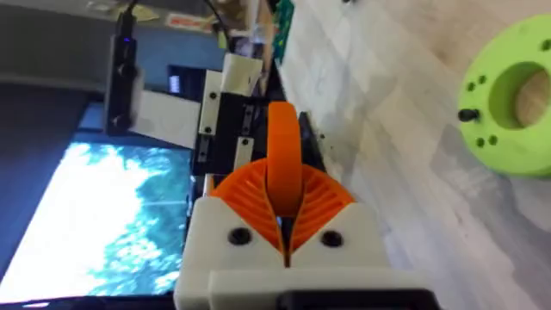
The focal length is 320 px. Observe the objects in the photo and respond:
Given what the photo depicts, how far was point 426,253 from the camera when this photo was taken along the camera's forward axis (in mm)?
264

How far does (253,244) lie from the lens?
0.362 ft

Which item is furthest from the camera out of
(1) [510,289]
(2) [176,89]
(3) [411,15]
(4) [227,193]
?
(2) [176,89]

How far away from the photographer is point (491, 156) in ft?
0.622

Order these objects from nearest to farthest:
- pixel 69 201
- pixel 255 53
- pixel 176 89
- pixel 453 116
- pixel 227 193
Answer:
pixel 227 193
pixel 453 116
pixel 255 53
pixel 176 89
pixel 69 201

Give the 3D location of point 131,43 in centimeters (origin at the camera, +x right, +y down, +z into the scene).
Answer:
(-18.5, -13.4, 39.3)

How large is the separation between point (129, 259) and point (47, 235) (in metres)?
0.644

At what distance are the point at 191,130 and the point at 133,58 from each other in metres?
0.120

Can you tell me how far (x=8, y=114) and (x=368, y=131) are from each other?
3766mm

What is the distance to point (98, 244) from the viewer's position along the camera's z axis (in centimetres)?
256.9

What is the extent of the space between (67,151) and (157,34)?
1484 mm

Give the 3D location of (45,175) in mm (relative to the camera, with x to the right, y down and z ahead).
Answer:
(-2001, 211, 2686)

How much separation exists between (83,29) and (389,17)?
11.684ft

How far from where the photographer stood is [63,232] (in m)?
2.532

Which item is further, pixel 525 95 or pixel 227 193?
pixel 525 95

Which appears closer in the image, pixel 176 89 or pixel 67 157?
pixel 176 89

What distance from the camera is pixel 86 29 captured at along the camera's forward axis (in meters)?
3.085

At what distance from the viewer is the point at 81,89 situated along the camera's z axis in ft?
11.305

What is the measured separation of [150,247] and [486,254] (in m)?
2.875

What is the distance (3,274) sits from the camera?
2.185 m

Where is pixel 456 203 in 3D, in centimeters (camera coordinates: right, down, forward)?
(13.3, 4.0, 23.6)

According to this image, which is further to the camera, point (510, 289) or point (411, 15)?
point (411, 15)

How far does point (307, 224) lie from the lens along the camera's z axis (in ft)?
0.410
